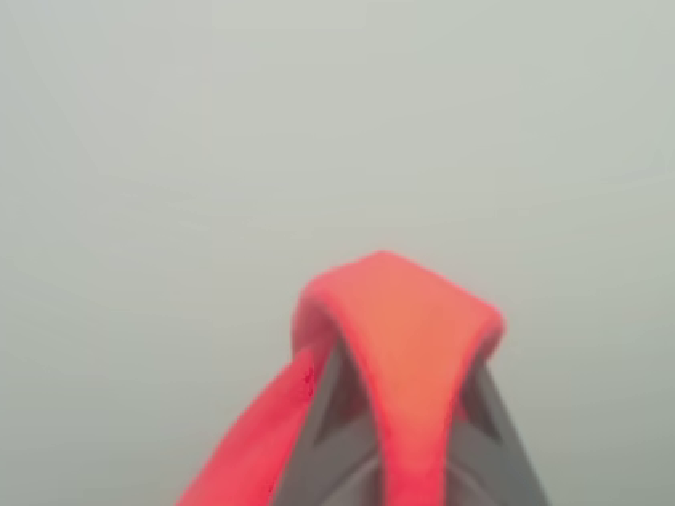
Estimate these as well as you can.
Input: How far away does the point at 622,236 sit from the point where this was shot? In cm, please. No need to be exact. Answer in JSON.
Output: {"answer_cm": 58}
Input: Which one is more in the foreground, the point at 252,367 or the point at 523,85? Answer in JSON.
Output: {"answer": "point at 523,85"}
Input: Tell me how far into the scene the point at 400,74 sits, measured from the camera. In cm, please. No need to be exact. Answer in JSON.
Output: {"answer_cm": 51}
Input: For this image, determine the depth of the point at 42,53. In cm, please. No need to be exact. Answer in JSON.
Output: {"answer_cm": 50}
